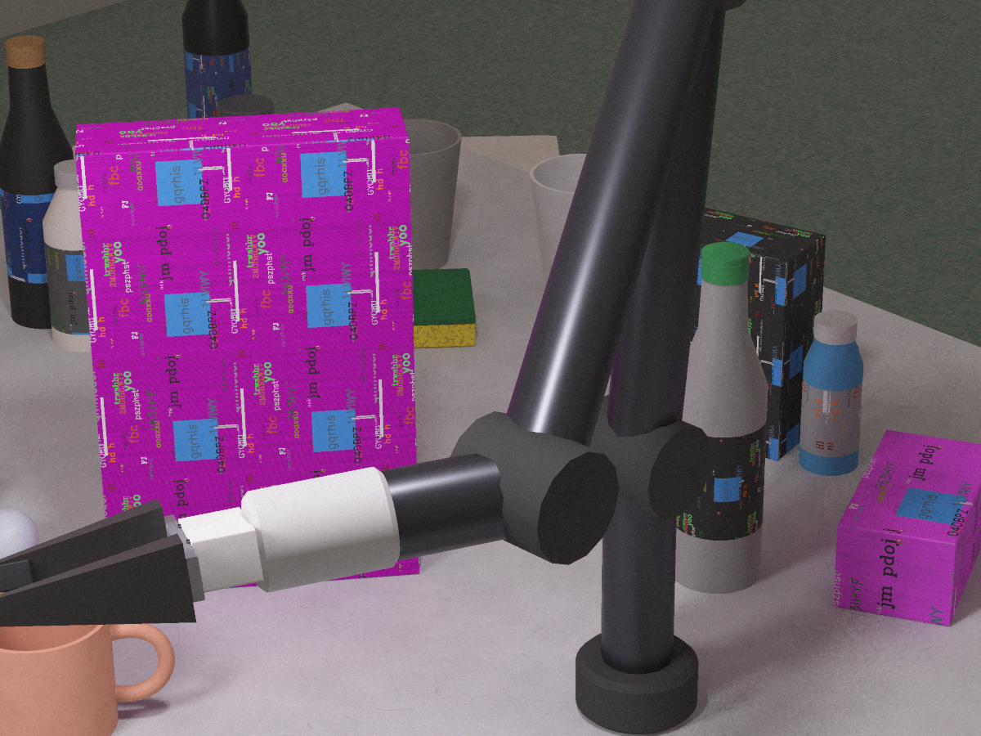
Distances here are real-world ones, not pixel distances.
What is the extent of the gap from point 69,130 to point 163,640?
3.490m

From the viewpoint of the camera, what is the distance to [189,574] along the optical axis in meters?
1.174

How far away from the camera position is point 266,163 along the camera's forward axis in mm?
1613

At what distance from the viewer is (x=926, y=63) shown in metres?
5.255

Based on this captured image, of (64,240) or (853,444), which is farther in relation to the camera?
(64,240)

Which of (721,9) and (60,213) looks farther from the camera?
(60,213)

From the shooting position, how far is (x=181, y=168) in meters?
1.607

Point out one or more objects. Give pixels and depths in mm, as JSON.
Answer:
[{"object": "box", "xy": [248, 303], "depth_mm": 1651}]

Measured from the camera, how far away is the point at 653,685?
156.3 cm

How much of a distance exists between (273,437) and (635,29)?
17.42 inches

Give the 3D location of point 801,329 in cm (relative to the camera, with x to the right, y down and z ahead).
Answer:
(22.1, -2.8, 187.3)

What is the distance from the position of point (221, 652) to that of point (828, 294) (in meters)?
0.705

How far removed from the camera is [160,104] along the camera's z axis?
508.1 cm

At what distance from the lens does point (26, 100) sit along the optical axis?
80.34 inches

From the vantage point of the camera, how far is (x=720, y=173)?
472.5 centimetres

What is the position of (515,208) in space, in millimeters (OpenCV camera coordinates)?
(22, -141, 2329)

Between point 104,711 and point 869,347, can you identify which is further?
point 869,347

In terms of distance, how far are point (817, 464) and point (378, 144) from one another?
1.457 ft
